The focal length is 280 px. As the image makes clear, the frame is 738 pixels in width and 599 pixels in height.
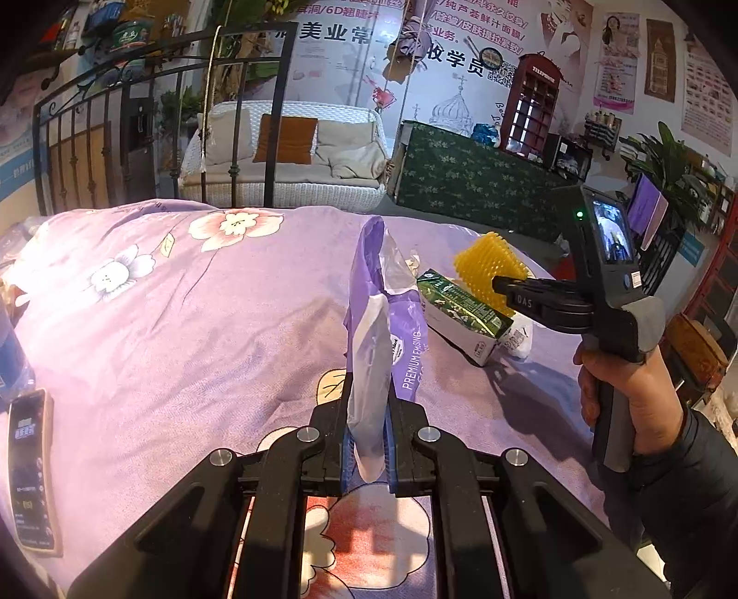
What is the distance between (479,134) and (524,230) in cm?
104.6

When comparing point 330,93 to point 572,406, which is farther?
point 330,93

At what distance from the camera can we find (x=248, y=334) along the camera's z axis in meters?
0.254

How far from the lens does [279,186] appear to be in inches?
48.84

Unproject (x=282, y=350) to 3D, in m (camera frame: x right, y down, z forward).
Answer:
(-0.081, 0.037, 0.248)

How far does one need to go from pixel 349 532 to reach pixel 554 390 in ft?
0.855

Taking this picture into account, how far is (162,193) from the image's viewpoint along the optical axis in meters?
1.293

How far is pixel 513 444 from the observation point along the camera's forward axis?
199mm

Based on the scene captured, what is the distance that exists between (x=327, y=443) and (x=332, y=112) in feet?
6.448

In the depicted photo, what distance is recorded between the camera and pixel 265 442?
172 mm

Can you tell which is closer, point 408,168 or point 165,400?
point 165,400

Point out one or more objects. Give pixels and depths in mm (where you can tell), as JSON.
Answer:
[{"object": "bedspread", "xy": [185, 323], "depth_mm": 245}, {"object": "purple tissue bag", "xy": [383, 332], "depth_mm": 85}, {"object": "black iron railing", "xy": [152, 92]}, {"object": "phone", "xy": [32, 466]}]

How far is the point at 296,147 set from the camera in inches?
60.28

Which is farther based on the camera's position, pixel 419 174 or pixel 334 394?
pixel 419 174

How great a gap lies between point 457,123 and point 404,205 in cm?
104.9

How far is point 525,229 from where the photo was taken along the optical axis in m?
2.438

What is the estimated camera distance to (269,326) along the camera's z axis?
0.269m

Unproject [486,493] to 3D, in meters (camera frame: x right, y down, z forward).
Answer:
(0.030, 0.048, 0.059)
